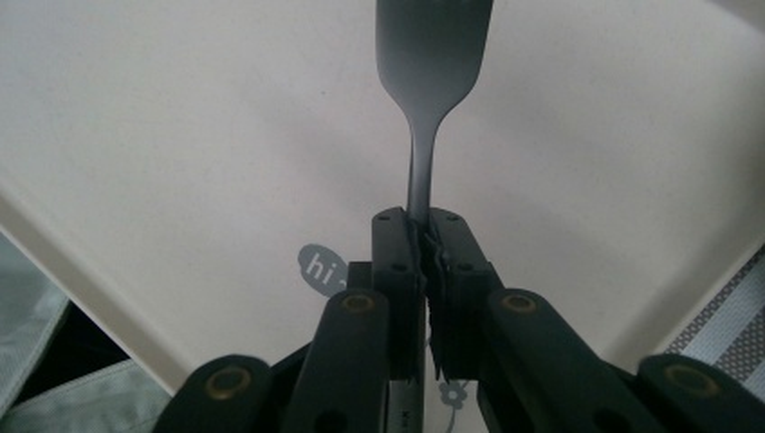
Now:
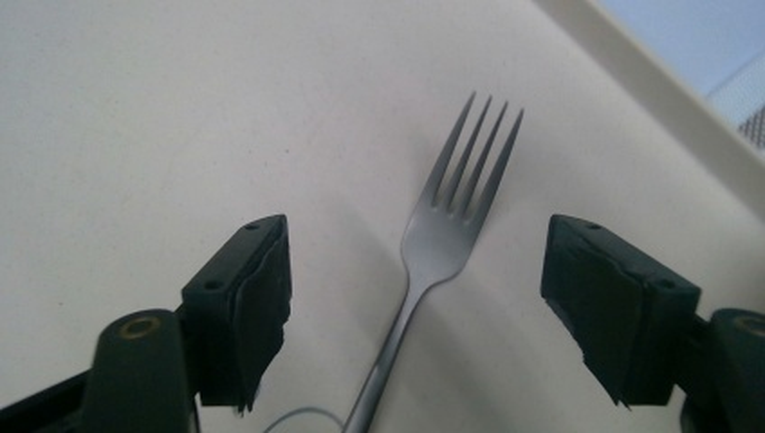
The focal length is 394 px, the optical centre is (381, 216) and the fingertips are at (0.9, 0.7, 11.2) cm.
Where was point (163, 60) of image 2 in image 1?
[191, 43]
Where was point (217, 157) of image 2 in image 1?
[267, 115]
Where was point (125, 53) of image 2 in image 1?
[157, 47]
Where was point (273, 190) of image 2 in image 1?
[322, 129]
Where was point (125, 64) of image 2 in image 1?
[161, 57]
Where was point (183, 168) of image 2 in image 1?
[243, 132]
